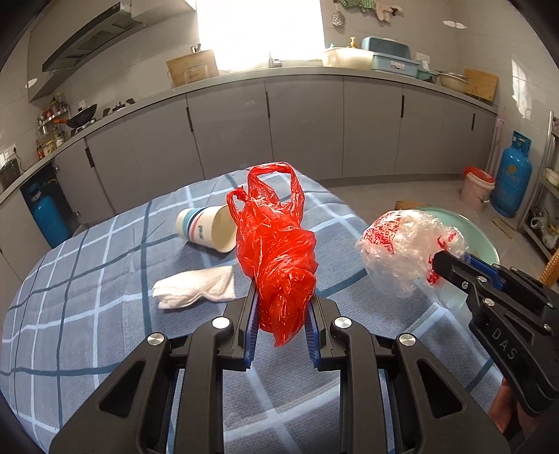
Input: How wide do my fingers need to spread to hold the crumpled red plastic bag? Tell me briefly.
Output: Looks like 4.6 centimeters.
Input: Please compare the crumpled red plastic bag and the white tissue and say which is nearer to the camera. Answer in a sentence.
Output: It's the crumpled red plastic bag.
Input: Estimate depth: the paper cup. Tell me briefly.
Output: Approximately 27.5 centimeters.
Input: depth of the checked tablecloth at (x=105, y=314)
Answer in a sentence.
Output: The camera is 22.2 centimeters from the checked tablecloth.
